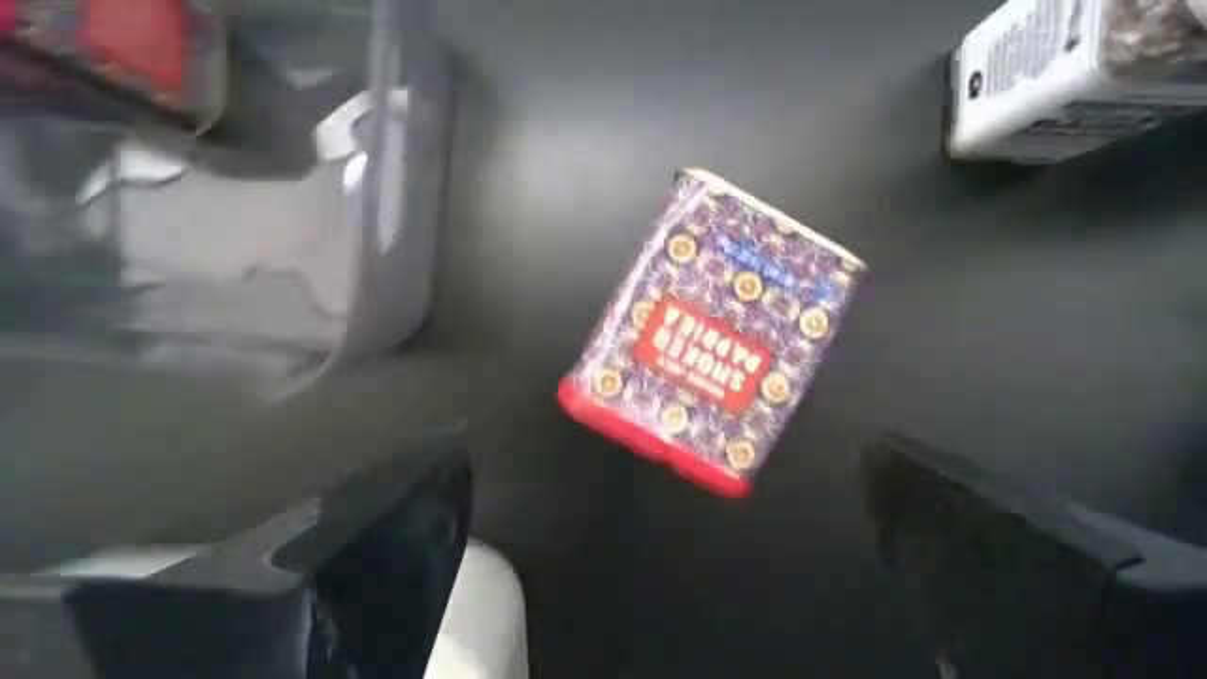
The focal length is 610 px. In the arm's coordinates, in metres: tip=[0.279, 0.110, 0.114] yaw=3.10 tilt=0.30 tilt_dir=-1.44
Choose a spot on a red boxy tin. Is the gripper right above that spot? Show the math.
Red boxy tin: pixel (715, 331)
Where the gripper would land: (657, 389)
Gap right in the image ≈ 0.017 m
Gap up in the image ≈ 0.018 m
Image right, in the arm's axes = (cos(yaw), sin(yaw)) = (cos(3.10), sin(3.10)) = (-0.999, 0.042)
Image up, in the arm's axes = (-sin(yaw), cos(yaw)) = (-0.042, -0.999)
Move = gap right · image right + gap up · image up = 0.017 · (-0.999, 0.042) + 0.018 · (-0.042, -0.999) = (-0.018, -0.017) m
New position = tip + move = (0.279, 0.110) + (-0.018, -0.017) = (0.261, 0.093) m
Length of the move = √((-0.018)² + (-0.017)²) = 0.025 m
Lined up (within 0.02 m)? 0.025 ≥ 0.02, so no
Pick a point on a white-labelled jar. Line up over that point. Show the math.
White-labelled jar: pixel (1066, 68)
Where the gripper would land: (657, 389)
Gap right in the image ≈ 0.108 m
Gap up in the image ≈ 0.089 m
Image right, in the arm's axes = (cos(yaw), sin(yaw)) = (cos(3.10), sin(3.10)) = (-0.999, 0.042)
Image up, in the arm's axes = (-sin(yaw), cos(yaw)) = (-0.042, -0.999)
Move = gap right · image right + gap up · image up = 0.108 · (-0.999, 0.042) + 0.089 · (-0.042, -0.999) = (-0.112, -0.084) m
New position = tip + move = (0.279, 0.110) + (-0.112, -0.084) = (0.167, 0.026) m
Length of the move = √((-0.112)² + (-0.084)²) = 0.140 m
Lined up before moving (within 0.02 m)? 0.140 ≥ 0.02, so no
